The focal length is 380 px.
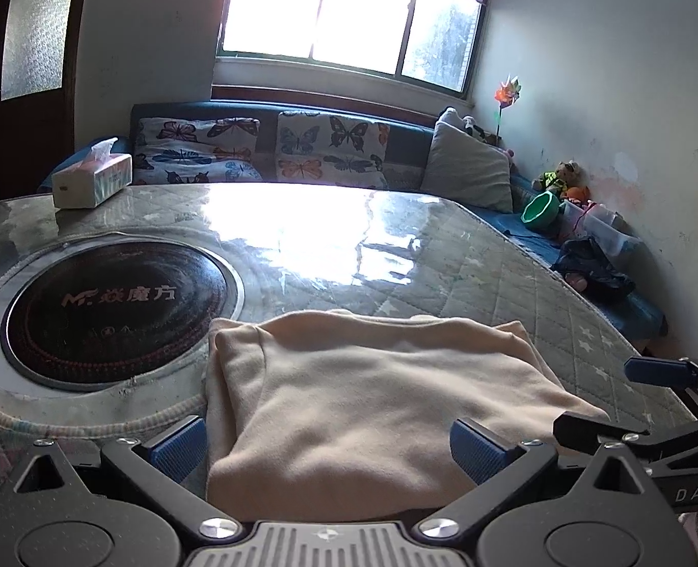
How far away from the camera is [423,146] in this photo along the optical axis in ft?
7.06

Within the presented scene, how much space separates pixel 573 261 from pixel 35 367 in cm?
170.1

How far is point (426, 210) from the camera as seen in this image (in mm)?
680

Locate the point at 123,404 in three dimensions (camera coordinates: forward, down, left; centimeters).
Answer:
(20.2, 7.4, 14.5)

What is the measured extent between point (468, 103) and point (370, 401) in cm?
329.0

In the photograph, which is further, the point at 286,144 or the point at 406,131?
the point at 406,131

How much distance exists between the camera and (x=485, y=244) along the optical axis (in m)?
0.59

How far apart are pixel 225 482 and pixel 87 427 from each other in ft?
0.37

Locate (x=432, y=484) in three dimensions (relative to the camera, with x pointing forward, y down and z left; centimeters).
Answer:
(17.5, 10.3, -4.5)

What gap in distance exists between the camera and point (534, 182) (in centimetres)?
213.7

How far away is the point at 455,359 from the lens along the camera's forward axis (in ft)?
0.91

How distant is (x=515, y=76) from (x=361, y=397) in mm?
3002

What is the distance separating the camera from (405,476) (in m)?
0.17

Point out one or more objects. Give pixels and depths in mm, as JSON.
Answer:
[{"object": "tissue box", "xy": [91, 174], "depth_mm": 426}, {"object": "table", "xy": [480, 254], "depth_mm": 546}, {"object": "round black induction plate", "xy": [108, 305], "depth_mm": 286}, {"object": "cream garment", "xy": [368, 398], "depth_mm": 221}]

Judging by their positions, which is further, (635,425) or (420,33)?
(420,33)

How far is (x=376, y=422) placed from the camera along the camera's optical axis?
8.09 inches

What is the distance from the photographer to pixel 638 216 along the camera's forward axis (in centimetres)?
160.6

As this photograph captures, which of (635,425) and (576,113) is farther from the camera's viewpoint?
(576,113)
